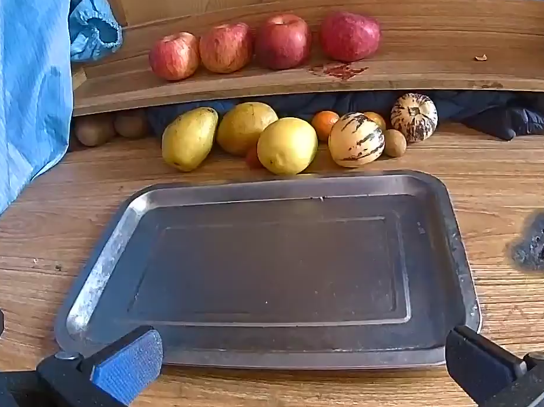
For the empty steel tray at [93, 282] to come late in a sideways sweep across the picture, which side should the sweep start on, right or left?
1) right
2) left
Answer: 1) right
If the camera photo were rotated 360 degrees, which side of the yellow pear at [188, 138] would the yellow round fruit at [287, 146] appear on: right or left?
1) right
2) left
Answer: 1) right
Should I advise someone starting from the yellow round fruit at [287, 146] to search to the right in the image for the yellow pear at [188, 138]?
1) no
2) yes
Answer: 1) no
